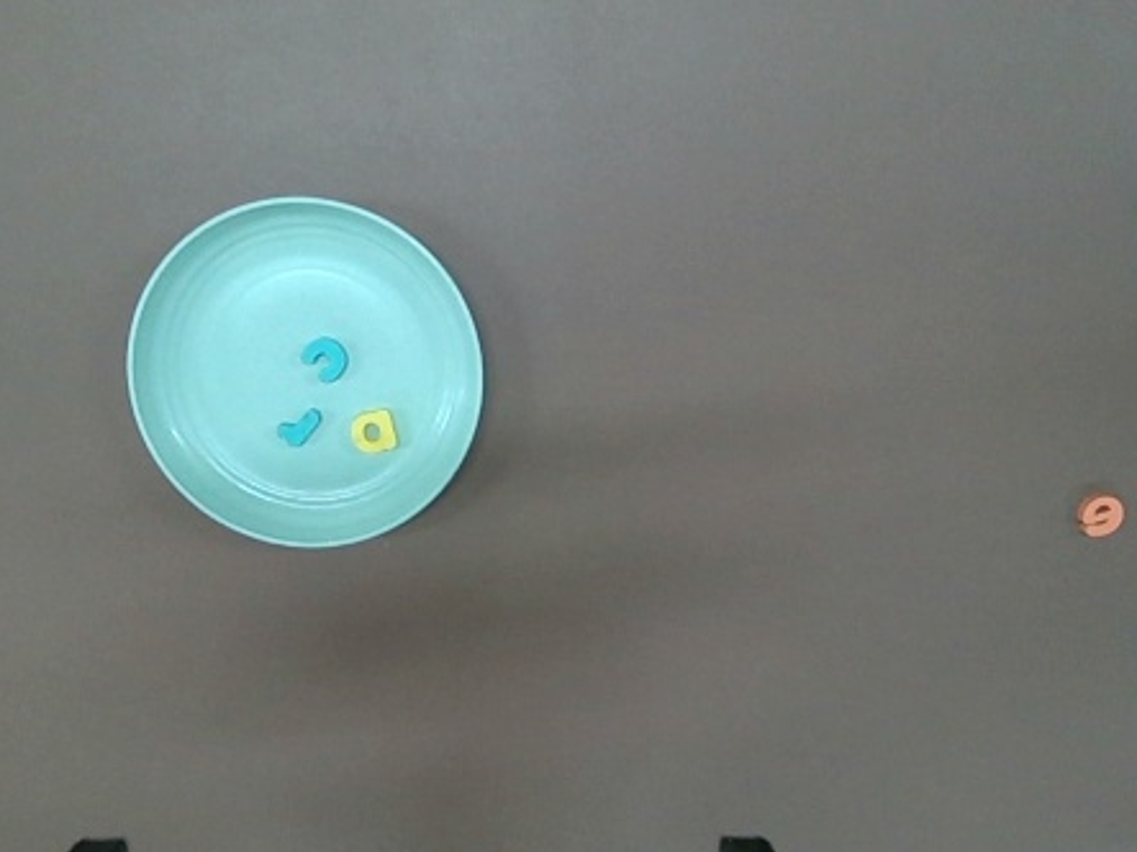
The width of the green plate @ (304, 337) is 0.20 meters.
